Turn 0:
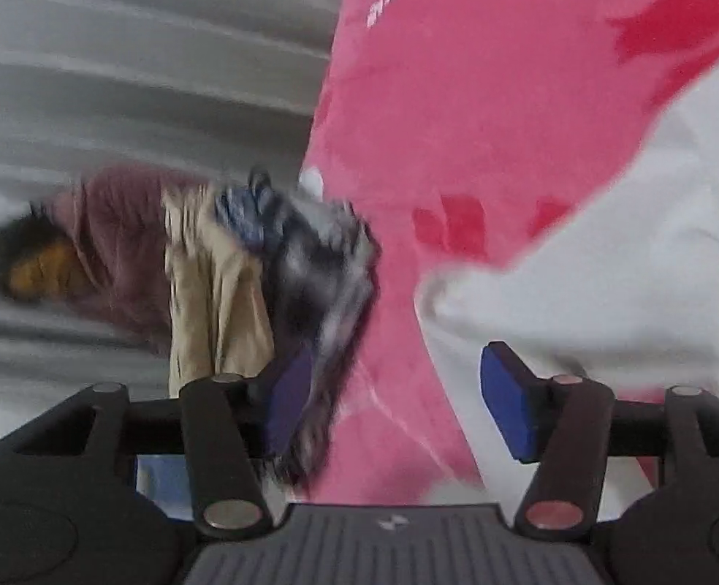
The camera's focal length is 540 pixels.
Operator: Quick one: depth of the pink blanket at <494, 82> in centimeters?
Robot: 26.9cm
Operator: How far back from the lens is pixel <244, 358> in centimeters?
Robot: 41.0cm
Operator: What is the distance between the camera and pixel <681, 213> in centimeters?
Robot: 16.6cm
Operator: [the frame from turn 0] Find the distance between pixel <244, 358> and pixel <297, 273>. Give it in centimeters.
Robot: 7.8cm
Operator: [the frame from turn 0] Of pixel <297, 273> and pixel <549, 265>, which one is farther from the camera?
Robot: Pixel <297, 273>
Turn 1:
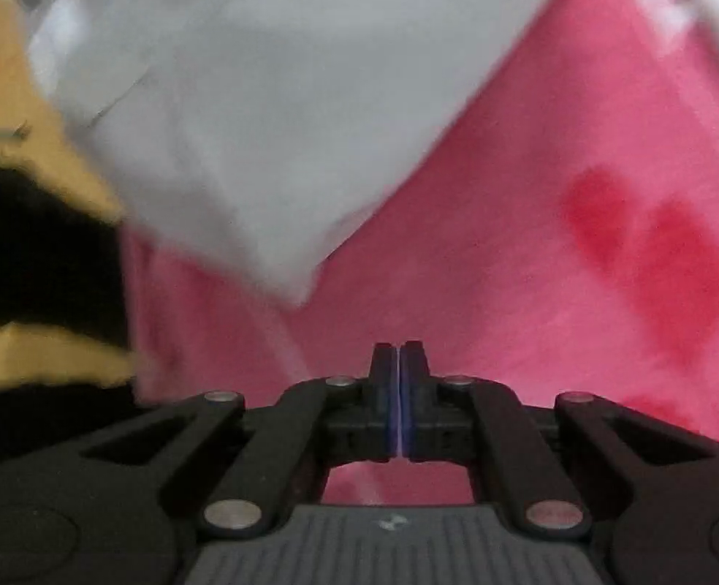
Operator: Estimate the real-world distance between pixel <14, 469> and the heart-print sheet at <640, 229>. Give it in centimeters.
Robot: 20.9cm
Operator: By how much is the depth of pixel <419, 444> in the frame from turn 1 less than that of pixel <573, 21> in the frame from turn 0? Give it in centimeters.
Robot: 12.1cm
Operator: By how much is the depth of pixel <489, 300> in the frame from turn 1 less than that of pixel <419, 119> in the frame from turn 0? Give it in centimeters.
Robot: 14.1cm
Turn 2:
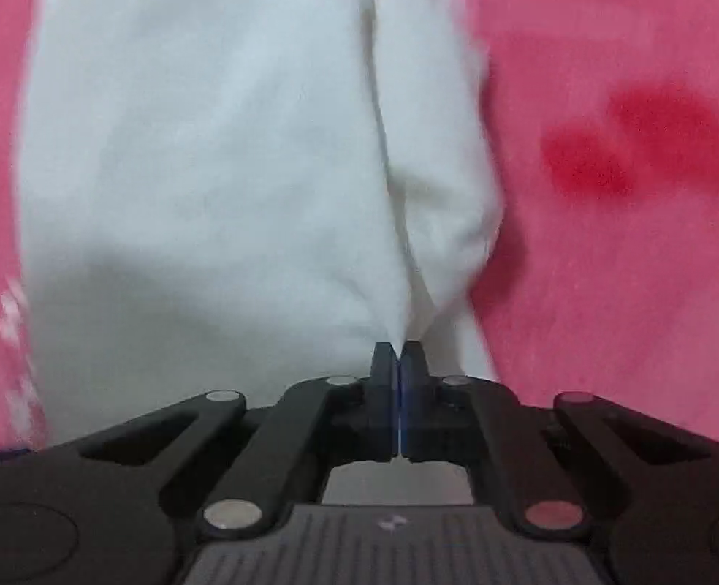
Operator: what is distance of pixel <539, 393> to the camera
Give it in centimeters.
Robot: 16.3cm
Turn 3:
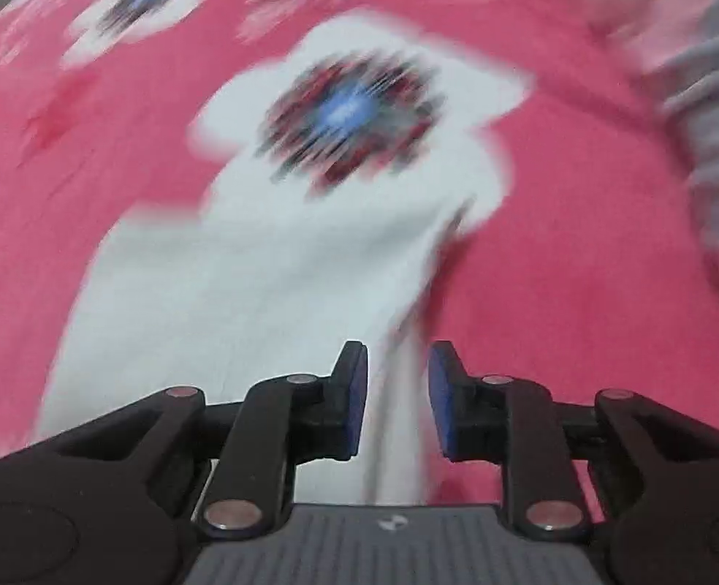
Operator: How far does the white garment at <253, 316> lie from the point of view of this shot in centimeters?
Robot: 29.1cm
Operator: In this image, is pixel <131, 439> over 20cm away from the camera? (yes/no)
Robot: No
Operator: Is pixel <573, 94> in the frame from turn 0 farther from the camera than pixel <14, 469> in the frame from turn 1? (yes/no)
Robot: Yes
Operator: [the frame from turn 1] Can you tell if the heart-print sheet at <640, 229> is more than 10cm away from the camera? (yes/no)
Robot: Yes
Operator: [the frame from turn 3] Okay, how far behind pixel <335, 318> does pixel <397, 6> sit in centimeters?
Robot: 14.9cm
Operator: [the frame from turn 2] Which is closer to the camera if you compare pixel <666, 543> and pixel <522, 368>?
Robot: Pixel <666, 543>
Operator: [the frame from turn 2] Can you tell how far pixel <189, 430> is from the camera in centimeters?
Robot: 8.0cm
